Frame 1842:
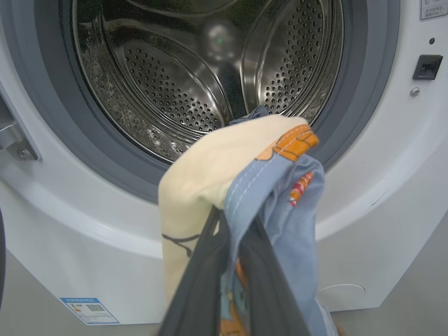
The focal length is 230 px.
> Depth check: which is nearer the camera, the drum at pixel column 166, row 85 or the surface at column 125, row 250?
The surface at column 125, row 250.
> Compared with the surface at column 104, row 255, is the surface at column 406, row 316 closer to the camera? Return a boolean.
False
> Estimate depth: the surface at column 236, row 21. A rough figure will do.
19 inches.
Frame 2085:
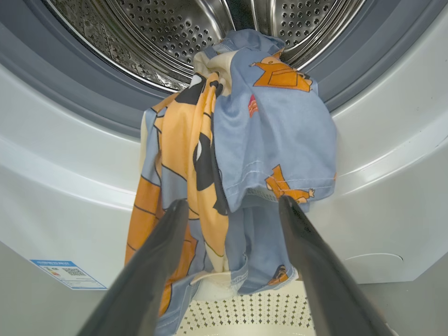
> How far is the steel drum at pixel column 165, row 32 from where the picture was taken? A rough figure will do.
19 inches.
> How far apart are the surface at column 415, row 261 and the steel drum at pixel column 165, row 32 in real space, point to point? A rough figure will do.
24 inches.
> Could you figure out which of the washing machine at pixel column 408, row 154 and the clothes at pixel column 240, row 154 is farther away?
The washing machine.
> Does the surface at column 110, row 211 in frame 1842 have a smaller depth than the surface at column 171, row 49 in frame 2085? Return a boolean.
True
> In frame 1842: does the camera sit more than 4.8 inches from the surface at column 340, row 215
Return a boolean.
True
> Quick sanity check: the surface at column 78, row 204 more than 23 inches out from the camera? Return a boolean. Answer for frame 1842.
False
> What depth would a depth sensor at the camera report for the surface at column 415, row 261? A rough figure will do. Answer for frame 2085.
12 inches.
